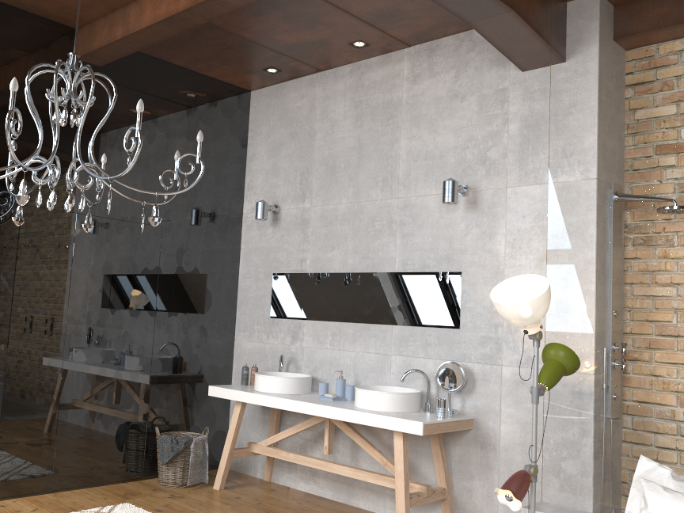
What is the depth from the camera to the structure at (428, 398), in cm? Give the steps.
Opposite edges: (402, 375), (431, 412)
True size parallel to the image plane ≈ 31.1 cm
Size in pixels = √((431 − 402)² + (412 − 375)²) = 47 px
Focal length ≈ 700 px
Distance from the camera = focal length × true size / size in pixels = 700 × 31.1 / 47 = 463.2 cm
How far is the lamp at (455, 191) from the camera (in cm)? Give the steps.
Opposite edges: (442, 191), (468, 191)
True size parallel to the image plane ≈ 17.3 cm
Size in pixels = 468 − 442 = 26 px
Distance from the camera = focal length × true size / size in pixels = 700 × 17.3 / 26 = 465.8 cm
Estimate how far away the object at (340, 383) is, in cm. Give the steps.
Opposite edges: (341, 370), (340, 398)
True size parallel to the image plane ≈ 20.4 cm
Size in pixels = √((341 − 340)² + (398 − 370)²) = 28 px
Distance from the camera = focal length × true size / size in pixels = 700 × 20.4 / 28 = 510.0 cm
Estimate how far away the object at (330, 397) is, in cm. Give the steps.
Opposite edges: (318, 396), (343, 399)
True size parallel to the image plane ≈ 18.3 cm
Size in pixels = √((343 − 318)² + (399 − 396)²) = 25 px
Distance from the camera = focal length × true size / size in pixels = 700 × 18.3 / 25 = 512.4 cm
